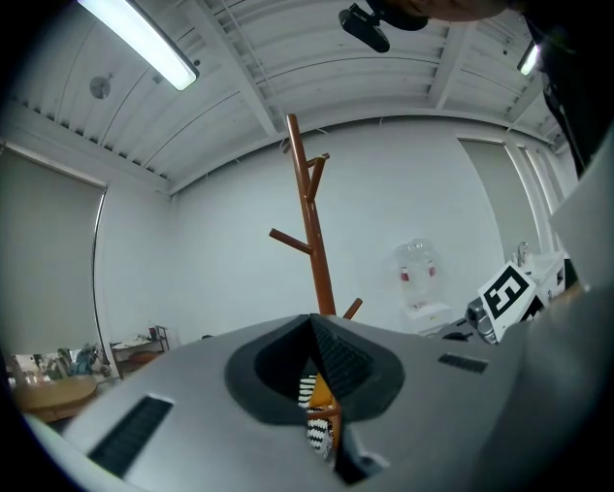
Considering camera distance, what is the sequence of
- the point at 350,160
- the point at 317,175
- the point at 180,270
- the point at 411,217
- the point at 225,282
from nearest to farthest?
the point at 317,175 → the point at 411,217 → the point at 350,160 → the point at 225,282 → the point at 180,270

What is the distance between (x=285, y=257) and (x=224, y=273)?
73.9cm

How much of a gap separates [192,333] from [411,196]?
9.655 ft

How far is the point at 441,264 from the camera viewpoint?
3.222 feet

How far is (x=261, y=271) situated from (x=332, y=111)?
1.837 m

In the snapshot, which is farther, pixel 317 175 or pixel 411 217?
pixel 411 217

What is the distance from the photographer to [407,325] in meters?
0.865

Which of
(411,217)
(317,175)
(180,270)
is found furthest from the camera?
(180,270)

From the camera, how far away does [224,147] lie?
58.44 inches

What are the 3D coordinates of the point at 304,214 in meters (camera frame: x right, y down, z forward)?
(-0.006, -0.065, 0.301)

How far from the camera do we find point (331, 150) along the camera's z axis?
1.370 meters

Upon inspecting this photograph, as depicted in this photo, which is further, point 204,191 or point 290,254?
point 204,191

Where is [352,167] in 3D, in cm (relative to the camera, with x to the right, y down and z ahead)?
(44.7, -77.1, 129.5)

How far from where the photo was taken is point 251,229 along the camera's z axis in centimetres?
145.4

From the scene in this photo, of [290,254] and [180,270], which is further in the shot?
[180,270]

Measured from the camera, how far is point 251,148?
1445 mm

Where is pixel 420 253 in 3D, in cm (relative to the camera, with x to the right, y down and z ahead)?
(76.8, 5.4, 84.5)

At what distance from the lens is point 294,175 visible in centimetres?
142.8

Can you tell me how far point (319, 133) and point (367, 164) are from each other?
2.255 ft

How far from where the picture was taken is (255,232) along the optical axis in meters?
1.439

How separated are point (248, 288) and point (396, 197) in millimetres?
1644

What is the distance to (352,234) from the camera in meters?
1.210

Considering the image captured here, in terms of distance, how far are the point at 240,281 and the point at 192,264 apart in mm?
810
